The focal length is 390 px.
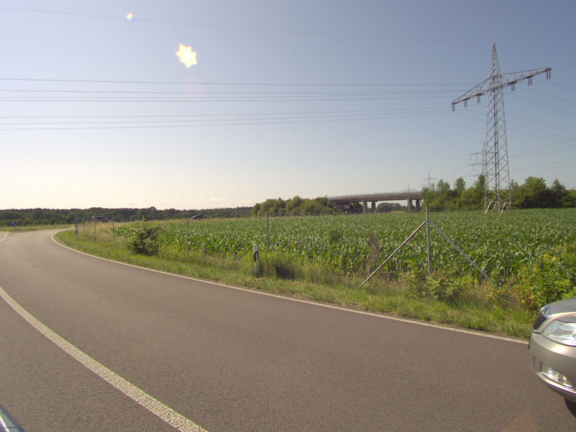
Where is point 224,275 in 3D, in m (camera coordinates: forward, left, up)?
(11.46, 1.85, -1.70)

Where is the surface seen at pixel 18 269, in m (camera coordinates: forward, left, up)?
(13.90, 9.34, -1.80)

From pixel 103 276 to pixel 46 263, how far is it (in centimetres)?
591

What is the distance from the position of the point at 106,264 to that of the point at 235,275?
6.49m

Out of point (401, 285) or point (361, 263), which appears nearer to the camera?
point (401, 285)

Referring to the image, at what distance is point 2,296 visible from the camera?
859 cm

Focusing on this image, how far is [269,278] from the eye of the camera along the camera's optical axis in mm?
10473

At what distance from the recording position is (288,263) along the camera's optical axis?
10.8m

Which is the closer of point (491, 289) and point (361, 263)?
point (491, 289)

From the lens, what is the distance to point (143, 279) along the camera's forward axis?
36.7ft

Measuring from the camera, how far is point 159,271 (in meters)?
13.2

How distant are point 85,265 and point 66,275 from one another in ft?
10.2

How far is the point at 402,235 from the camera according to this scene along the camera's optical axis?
76.1 feet

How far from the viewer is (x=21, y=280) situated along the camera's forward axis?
1101 centimetres

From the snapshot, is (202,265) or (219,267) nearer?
(219,267)

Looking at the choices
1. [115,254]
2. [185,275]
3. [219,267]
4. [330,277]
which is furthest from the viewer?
[115,254]

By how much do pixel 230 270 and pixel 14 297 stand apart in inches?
227

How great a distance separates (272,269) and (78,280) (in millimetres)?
5308

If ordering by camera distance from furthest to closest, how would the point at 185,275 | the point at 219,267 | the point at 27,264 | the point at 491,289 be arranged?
the point at 27,264 → the point at 219,267 → the point at 185,275 → the point at 491,289

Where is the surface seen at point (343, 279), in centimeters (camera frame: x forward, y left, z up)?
(928, -134, -148)

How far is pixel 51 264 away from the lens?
1546cm

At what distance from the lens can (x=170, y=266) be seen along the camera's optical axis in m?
13.6

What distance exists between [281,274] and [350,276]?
2.14 metres
